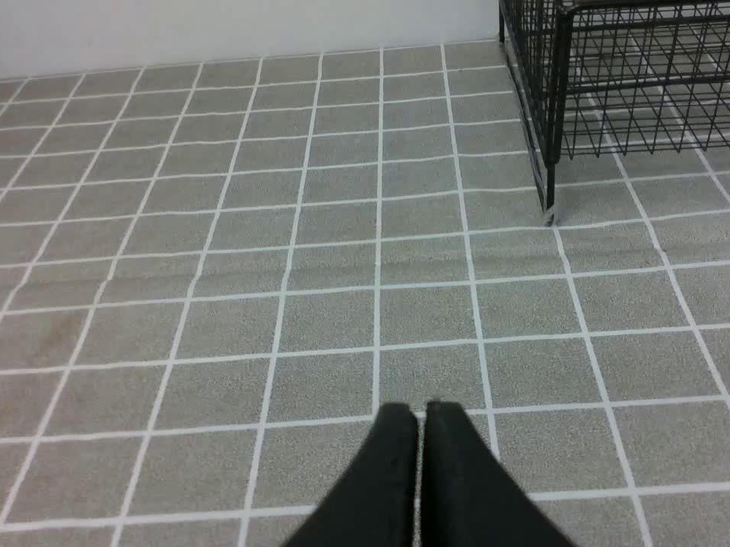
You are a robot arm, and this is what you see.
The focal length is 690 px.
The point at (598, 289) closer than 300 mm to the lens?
No.
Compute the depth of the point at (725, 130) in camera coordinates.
Measured from the camera, the point at (725, 130) is 473 mm away.
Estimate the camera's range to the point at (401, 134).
The depth at the point at (401, 134) is 530 mm.
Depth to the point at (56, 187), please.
From where the picture was taken, the point at (56, 187) is about 526 mm away.
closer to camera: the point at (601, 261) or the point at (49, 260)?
The nearer to the camera, of the point at (601, 261) and the point at (49, 260), is the point at (601, 261).
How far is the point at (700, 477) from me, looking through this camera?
The photo places the point at (700, 477) at a depth of 287 mm.
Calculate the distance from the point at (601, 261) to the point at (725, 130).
distance from the point at (601, 261) to the point at (725, 130) is roughly 170 mm
